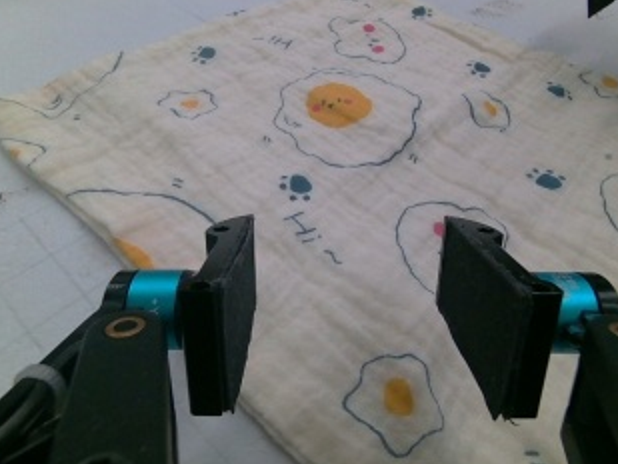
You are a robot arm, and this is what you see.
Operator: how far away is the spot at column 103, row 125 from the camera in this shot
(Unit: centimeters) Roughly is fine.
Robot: 21
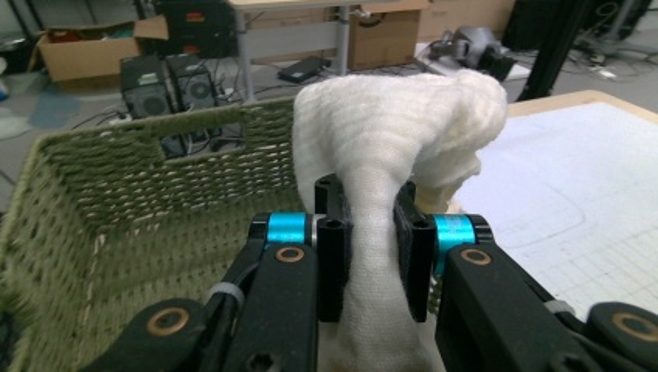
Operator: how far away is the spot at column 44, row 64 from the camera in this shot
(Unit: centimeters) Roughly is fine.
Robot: 213
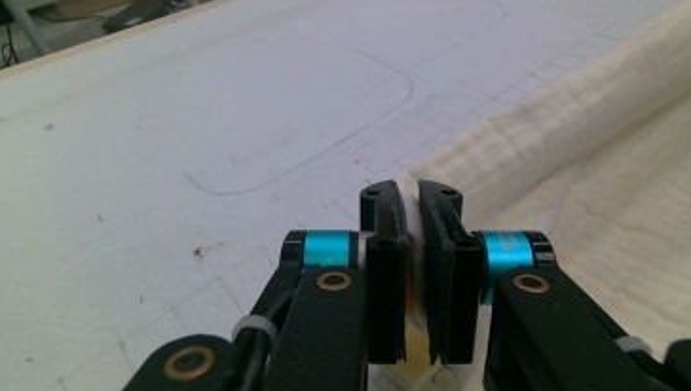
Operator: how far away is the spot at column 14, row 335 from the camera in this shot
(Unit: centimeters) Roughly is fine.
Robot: 16
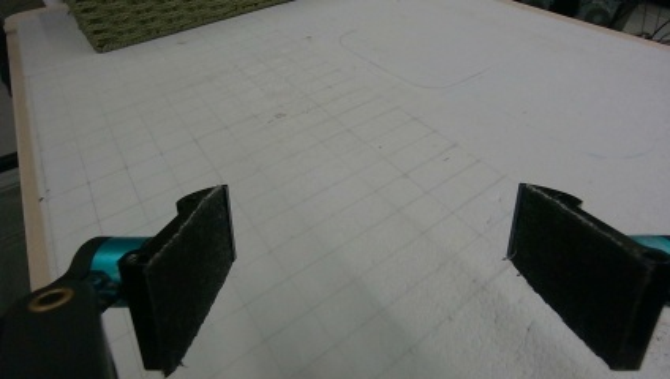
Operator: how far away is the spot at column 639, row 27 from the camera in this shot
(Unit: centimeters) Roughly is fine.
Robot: 165
